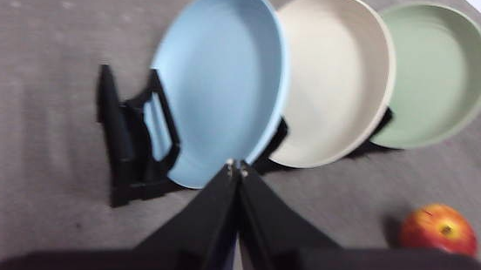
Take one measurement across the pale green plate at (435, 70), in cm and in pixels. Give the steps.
Real span ≈ 18.4 cm
Opposite edges: (428, 144), (439, 5)
Span in pixels = √((439 - 428)² + (144 - 5)²) = 139 px
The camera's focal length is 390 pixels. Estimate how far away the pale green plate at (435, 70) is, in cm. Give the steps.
Distance = focal length · real span / span in pixels = 390 · 18.4 / 139 = 51.6 cm
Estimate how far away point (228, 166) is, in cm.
12.4
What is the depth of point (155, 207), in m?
0.40
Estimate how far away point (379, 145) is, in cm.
53.8
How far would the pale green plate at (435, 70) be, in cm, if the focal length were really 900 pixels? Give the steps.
Distance = focal length · real span / span in pixels = 900 · 18.4 / 139 = 119.1 cm
